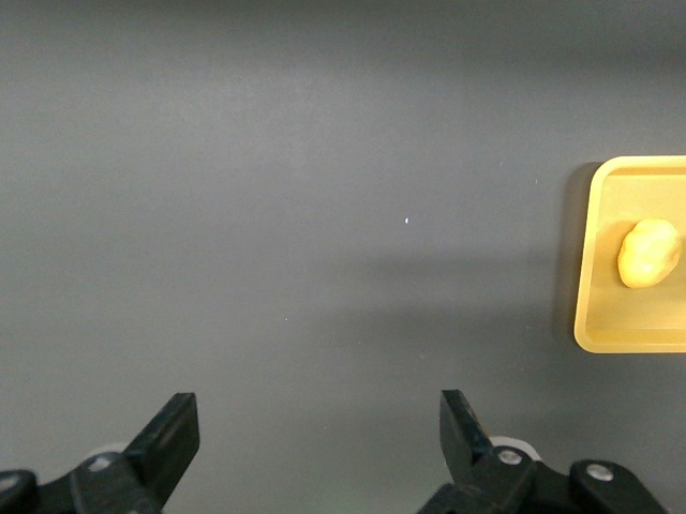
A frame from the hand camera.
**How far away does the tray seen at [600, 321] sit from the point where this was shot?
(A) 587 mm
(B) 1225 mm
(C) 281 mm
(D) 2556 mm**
A

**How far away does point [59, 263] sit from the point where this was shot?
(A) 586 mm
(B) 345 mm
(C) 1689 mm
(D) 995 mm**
A

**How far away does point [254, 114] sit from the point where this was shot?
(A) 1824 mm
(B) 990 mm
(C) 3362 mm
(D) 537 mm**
D

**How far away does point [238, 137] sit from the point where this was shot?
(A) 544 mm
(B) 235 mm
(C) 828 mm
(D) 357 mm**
A

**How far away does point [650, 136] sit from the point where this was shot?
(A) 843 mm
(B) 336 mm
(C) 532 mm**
C

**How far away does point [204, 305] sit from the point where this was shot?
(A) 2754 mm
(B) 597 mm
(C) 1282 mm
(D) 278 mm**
B

